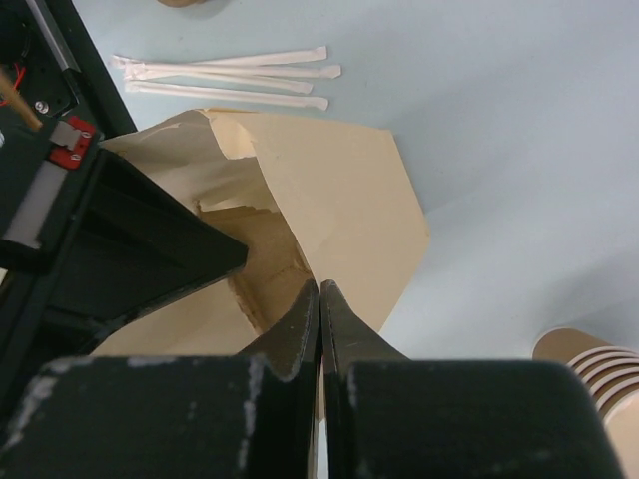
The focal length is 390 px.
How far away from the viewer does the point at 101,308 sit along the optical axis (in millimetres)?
129

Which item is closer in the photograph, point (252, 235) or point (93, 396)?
point (93, 396)

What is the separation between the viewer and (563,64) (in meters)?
0.388

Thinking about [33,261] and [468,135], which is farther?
[468,135]

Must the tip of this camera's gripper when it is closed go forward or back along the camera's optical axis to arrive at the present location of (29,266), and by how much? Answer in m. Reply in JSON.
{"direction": "back", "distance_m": 0.037}

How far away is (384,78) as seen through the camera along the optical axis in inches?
16.26

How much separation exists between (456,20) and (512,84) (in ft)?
0.286

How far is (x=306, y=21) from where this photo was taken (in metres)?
0.418

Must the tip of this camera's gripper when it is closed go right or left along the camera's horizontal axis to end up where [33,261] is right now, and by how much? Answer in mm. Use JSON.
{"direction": "left", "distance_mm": 84}

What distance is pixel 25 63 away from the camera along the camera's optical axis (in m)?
0.456

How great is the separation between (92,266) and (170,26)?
40.6 cm

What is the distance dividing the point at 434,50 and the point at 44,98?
45.3cm

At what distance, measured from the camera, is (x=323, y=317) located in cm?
10.6

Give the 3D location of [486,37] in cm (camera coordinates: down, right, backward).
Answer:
(-20.9, 16.6, -39.5)

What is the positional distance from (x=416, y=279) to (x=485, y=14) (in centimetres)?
28.3

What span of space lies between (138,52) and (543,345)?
553mm

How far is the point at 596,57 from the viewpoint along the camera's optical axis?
0.383m

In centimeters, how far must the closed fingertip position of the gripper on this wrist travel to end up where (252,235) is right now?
8.6

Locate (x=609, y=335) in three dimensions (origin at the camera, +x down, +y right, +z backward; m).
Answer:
(0.100, 0.302, -0.409)

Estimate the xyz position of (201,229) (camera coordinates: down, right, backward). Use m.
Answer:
(-0.006, -0.057, -0.181)

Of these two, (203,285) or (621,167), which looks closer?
(203,285)

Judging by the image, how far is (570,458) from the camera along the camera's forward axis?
29 millimetres

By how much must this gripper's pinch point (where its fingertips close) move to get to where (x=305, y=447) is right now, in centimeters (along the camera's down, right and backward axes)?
(1.7, -0.2, 8.6)

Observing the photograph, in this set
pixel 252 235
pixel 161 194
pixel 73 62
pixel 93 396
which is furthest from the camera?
pixel 73 62

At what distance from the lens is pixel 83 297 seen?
4.99 inches

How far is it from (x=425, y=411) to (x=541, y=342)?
447 millimetres

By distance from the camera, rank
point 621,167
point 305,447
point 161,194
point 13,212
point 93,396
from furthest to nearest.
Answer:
point 621,167 > point 161,194 > point 13,212 > point 305,447 > point 93,396
